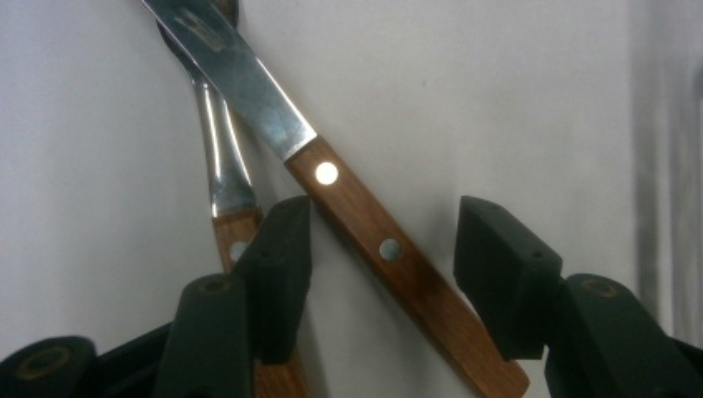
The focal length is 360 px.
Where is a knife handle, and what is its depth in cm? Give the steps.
Pixel: (430, 302)
Opposite edges: (390, 289), (425, 259)
Size in pixels = √((425 - 390)² + (289 - 259)²) = 46 px
Real size ≈ 1.3 cm
Depth = focal length × real size / size in pixels = 360 × 1.3 / 46 = 10.2 cm
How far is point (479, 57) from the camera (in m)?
0.111
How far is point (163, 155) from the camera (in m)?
0.107
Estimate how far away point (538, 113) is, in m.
0.114
